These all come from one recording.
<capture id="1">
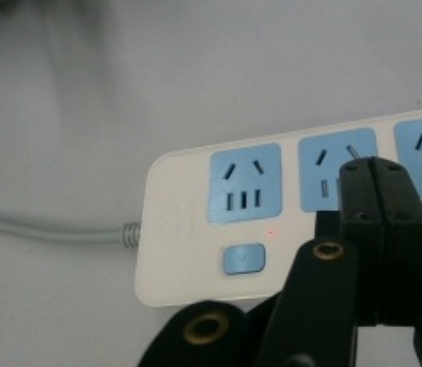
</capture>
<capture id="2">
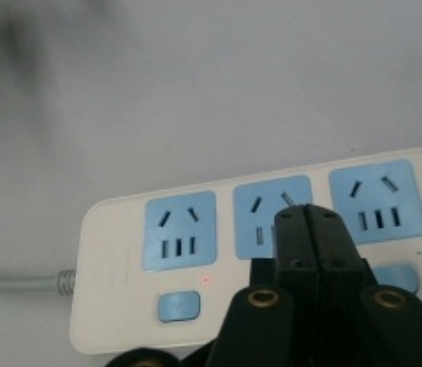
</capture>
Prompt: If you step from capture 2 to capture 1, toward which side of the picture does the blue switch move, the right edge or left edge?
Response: right edge

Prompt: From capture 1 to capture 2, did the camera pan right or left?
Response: right

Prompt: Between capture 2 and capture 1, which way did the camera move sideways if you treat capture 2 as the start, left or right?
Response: left

